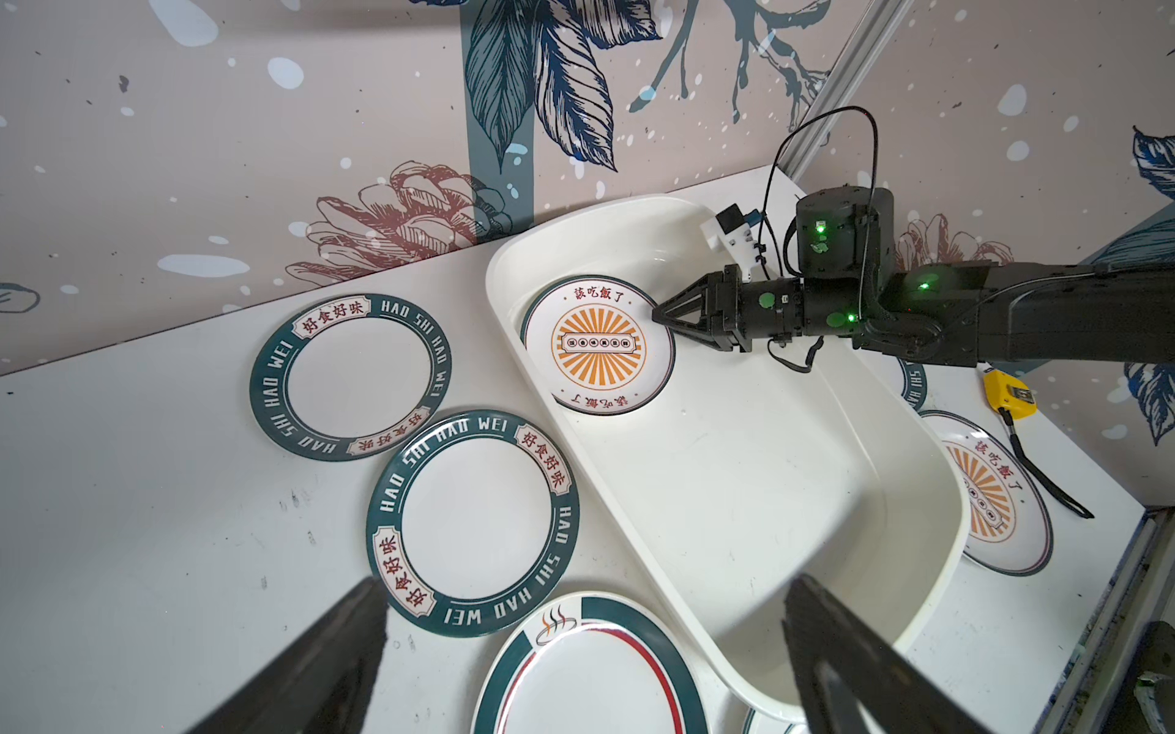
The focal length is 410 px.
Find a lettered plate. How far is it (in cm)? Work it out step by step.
Pixel: (589, 671)
Edges: (494, 663), (685, 663)
Apparent size = 685 - 494 = 191 px
Real size ≈ 15.2 cm
Distance from the camera = focal length * real size / apparent size = 410 * 15.2 / 191 = 32.6 cm
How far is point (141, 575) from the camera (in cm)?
31.2
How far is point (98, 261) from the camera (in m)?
0.357
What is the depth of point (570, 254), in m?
0.507
